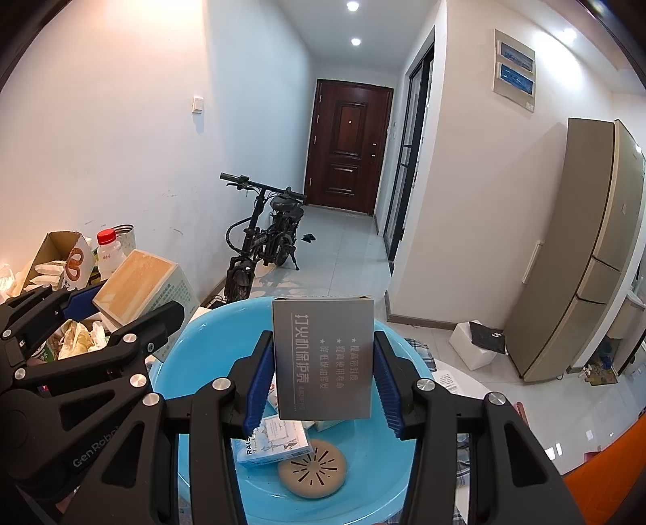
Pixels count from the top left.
Point (354, 245) appears at a camera distance of 9.1 ft.
The basin at (194, 343) appears at a camera distance of 0.8 ft.
From the basin at (194, 343) to the light blue RAISON pack at (270, 444) it is 0.5 ft.
From point (472, 366) to the tan round vented disc at (313, 470) it is 4.7 ft.
As for the light blue RAISON pack at (270, 444) and point (472, 366), the farther away is point (472, 366).
